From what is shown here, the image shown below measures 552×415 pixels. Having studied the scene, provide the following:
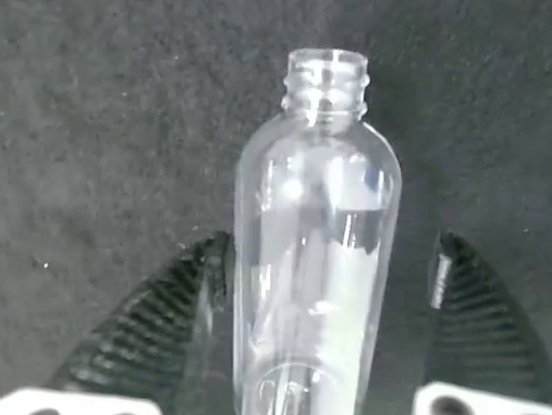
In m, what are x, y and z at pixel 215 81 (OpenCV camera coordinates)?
(-0.017, -0.036, 0.138)

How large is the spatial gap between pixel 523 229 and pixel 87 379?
129 millimetres

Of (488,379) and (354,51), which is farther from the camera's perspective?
(354,51)

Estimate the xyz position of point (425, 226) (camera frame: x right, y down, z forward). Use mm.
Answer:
(47, 6, 155)

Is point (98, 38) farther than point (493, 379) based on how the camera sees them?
Yes

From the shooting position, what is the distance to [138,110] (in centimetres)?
14.3

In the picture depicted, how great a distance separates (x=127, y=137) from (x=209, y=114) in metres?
0.026

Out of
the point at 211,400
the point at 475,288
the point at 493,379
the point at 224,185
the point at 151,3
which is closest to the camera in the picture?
the point at 493,379

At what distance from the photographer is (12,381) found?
0.194m

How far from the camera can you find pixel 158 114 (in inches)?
5.65

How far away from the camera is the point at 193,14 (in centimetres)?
13.0

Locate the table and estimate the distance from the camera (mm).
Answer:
(50, 59), 140 mm

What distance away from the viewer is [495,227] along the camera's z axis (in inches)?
6.03

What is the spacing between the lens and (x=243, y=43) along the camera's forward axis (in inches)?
5.20

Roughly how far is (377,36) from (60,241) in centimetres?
11.9

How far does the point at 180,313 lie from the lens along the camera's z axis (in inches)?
4.14

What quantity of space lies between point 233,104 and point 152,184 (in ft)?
0.121

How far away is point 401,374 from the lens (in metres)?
0.184
